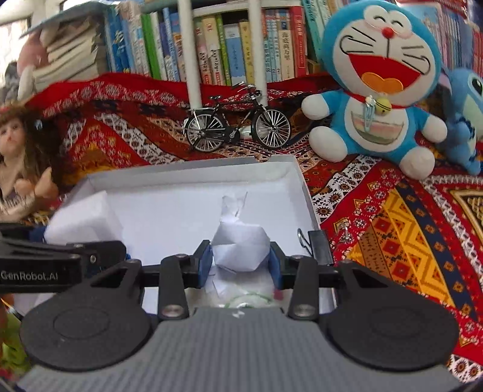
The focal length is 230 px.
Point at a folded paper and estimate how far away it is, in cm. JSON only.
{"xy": [238, 241], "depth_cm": 12.3}
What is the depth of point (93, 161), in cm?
36.2
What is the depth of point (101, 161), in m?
0.362
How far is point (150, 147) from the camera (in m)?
0.387
